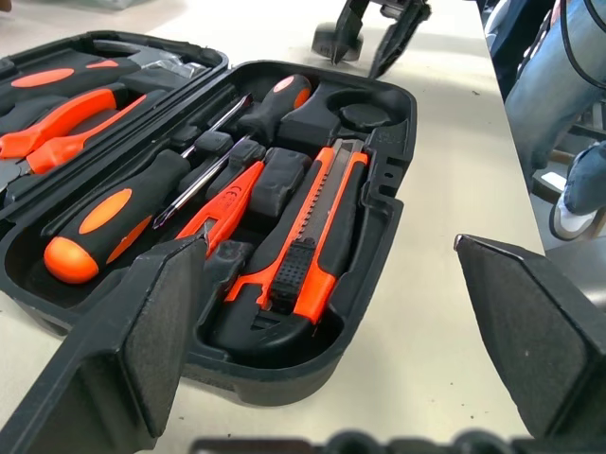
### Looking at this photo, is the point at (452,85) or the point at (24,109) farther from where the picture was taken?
point at (452,85)

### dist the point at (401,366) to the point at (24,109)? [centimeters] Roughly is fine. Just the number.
26

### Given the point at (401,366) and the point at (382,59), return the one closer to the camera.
point at (401,366)

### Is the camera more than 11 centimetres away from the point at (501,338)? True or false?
false

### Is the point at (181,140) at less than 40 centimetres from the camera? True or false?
true

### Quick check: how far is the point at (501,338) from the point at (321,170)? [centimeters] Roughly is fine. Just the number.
14

